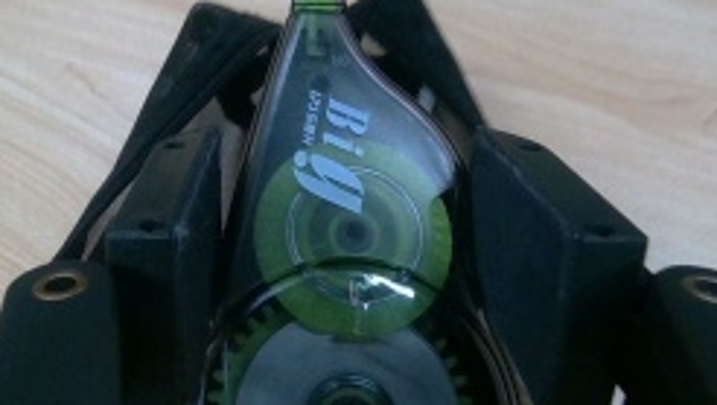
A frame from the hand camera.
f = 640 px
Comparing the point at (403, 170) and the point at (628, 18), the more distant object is the point at (628, 18).
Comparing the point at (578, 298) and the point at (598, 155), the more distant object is the point at (598, 155).
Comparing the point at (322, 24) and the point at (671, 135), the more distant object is the point at (671, 135).
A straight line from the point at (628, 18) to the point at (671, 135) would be 0.049 m long.
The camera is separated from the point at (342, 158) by 0.095 m.
